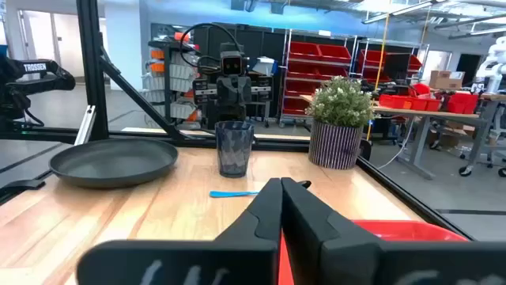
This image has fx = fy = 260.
Moving the matte black round plate near column 118, row 162 horizontally to reach the cup: right or left? right
Is the cup too big across to fit between gripper fingers set to 1 inch? Reply YES or NO. YES
